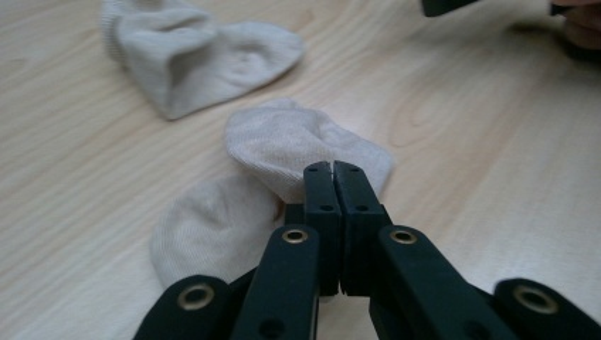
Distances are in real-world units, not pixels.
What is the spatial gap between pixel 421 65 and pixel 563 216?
0.121 metres

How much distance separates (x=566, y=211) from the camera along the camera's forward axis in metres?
0.148

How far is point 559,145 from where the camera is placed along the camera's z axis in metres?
0.172

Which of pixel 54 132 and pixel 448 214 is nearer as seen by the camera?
pixel 448 214

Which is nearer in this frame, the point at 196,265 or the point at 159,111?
the point at 196,265

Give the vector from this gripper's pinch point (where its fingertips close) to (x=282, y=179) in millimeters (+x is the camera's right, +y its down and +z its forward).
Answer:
(-17, -3, 0)

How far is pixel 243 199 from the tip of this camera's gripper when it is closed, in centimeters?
4.0

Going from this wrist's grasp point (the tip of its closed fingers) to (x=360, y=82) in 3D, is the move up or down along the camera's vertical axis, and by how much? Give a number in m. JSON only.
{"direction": "up", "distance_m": 0.063}

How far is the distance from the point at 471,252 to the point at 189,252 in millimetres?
119

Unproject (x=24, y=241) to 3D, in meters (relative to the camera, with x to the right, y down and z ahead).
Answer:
(-0.119, 0.031, 0.132)

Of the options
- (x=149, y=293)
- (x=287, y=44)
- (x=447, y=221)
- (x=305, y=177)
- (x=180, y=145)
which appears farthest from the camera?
(x=287, y=44)

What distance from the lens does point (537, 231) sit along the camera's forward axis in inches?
5.55

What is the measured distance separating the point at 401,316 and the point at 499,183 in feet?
0.415

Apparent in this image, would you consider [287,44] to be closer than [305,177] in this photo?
No

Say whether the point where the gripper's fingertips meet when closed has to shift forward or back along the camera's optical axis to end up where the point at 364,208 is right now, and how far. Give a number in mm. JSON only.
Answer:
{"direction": "back", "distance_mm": 31}

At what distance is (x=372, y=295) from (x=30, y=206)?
0.158 meters

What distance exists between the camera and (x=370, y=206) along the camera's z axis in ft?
0.266

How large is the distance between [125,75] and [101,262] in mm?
124

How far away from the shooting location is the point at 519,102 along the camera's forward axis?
191mm

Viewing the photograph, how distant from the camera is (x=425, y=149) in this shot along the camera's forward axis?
0.167 metres

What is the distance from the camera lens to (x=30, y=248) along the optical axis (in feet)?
0.429

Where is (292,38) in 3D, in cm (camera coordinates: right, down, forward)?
(-0.4, -8.4, 19.6)

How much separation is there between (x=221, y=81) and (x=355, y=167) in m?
0.122

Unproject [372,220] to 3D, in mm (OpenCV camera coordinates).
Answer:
(18, 13, 77)

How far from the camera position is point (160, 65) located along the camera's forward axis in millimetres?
161

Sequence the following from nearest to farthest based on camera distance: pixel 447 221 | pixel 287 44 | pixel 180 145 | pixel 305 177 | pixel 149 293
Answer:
pixel 305 177
pixel 149 293
pixel 447 221
pixel 180 145
pixel 287 44

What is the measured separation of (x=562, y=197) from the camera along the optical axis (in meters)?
0.152
